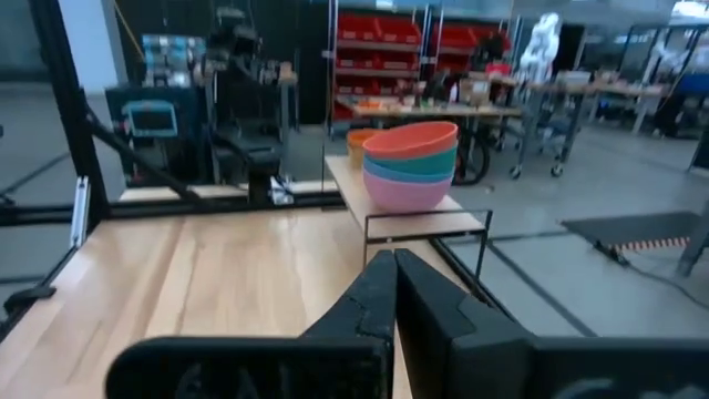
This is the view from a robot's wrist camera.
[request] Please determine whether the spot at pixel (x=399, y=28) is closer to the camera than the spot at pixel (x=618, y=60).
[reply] Yes
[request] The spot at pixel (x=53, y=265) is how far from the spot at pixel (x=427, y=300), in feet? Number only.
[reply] 3
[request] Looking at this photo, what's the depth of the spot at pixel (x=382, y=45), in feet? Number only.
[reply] 15
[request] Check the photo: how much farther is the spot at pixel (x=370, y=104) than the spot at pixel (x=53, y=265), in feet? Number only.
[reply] 9
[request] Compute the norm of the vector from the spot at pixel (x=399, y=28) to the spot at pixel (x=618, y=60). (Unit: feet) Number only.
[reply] 11
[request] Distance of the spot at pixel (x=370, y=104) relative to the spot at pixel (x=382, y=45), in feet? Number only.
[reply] 5
